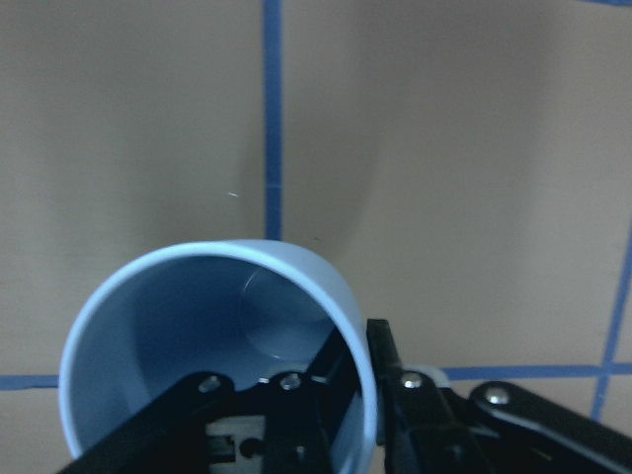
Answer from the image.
What is the depth value of the point at (x=320, y=300)?
Answer:
12.7 cm.
What's the distance to the point at (x=467, y=238) from the camera position?
Answer:
28.7 cm.
what is distance of the point at (x=533, y=64) to the camera
Answer:
27.3 cm.
What distance separates the point at (x=17, y=338) from the camera?
Answer:
24.1 cm.
i need the depth for the point at (x=565, y=82)
Answer:
27.6 cm.
